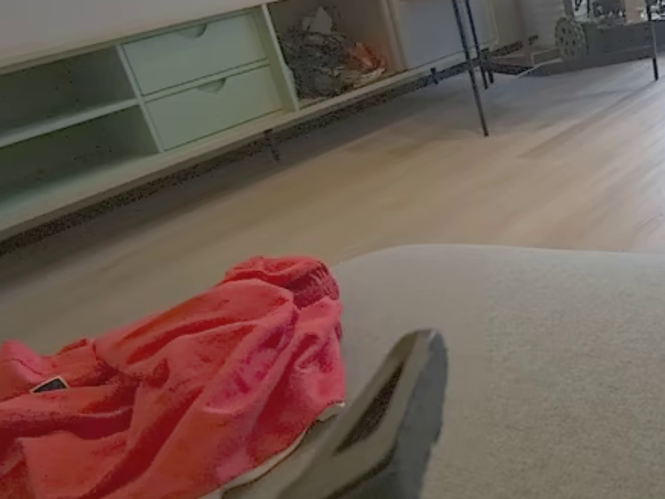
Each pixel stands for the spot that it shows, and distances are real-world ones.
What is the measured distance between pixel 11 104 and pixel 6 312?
1.682 ft

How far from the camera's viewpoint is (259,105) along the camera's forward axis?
241.9cm

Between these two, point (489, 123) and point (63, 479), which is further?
point (489, 123)

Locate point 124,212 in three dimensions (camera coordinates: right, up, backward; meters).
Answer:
(-0.584, 0.105, -2.534)

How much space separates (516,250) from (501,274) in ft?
0.219

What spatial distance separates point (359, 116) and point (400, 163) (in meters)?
0.833

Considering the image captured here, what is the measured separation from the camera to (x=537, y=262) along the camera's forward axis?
50.4 centimetres

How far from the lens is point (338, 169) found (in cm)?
235.9

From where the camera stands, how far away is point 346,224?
74.00 inches

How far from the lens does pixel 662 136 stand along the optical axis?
6.091 ft

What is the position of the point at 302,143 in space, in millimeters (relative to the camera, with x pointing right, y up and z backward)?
(-95, 371, -2851)

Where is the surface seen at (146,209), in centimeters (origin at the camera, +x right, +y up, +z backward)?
(-51.7, 11.4, -250.4)

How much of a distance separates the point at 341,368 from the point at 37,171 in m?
1.979

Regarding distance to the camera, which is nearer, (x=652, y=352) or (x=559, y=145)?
(x=652, y=352)

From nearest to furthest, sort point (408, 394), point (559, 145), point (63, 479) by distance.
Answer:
point (408, 394) < point (63, 479) < point (559, 145)

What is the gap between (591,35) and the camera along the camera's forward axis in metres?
2.861

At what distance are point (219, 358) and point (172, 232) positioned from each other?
1859mm

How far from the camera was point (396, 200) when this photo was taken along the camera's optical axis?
1954 mm

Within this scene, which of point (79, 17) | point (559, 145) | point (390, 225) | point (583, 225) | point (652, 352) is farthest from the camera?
point (79, 17)

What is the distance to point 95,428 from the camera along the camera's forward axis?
0.432 meters

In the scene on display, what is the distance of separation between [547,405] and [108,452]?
0.214 metres

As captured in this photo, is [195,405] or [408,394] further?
[195,405]

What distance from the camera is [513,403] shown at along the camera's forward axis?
1.104 ft
